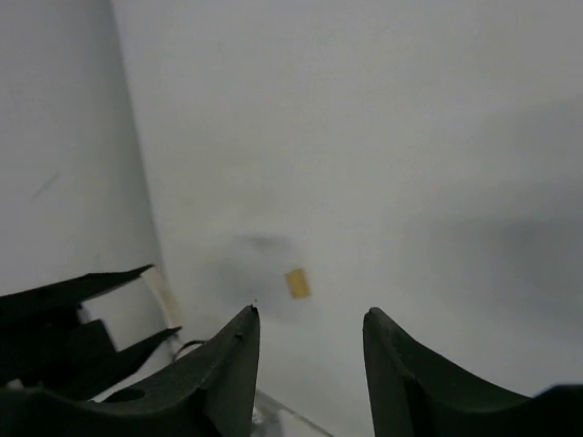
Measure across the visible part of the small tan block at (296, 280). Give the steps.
Real size ≈ 3.2 cm
Edges: (294, 270), (301, 297)
Apparent size = √((301 − 294)² + (297 − 270)²) = 28 px
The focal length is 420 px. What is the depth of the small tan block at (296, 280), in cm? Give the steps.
Depth = focal length × real size ÷ apparent size = 420 × 3.2 ÷ 28 = 48.0 cm
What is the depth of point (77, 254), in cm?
80.7
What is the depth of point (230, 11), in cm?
47.3
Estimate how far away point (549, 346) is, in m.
0.279
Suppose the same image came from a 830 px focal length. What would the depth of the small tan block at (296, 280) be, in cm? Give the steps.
Depth = focal length × real size ÷ apparent size = 830 × 3.2 ÷ 28 = 94.9 cm
